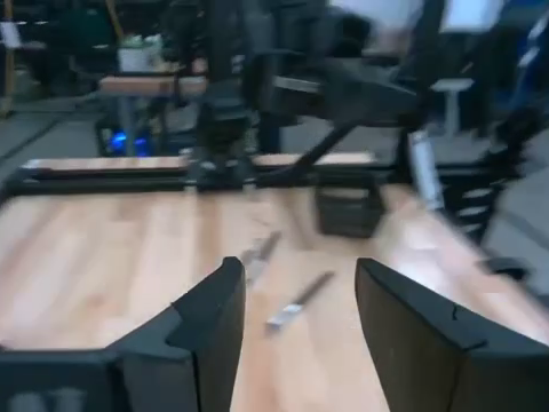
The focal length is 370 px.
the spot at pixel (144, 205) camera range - 25 inches
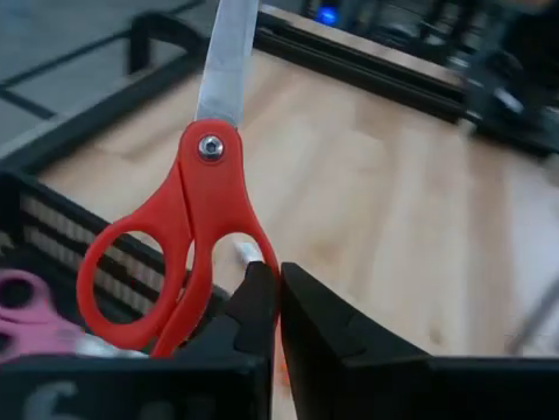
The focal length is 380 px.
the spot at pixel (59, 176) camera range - 11 inches
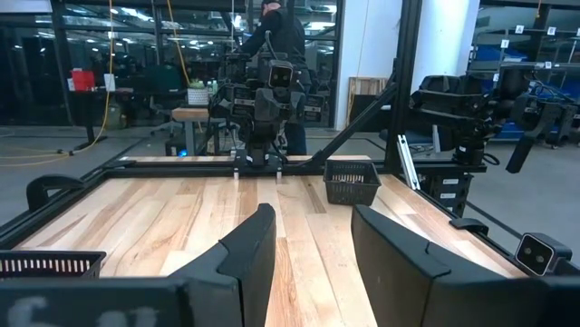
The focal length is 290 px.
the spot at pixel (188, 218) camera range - 21 inches
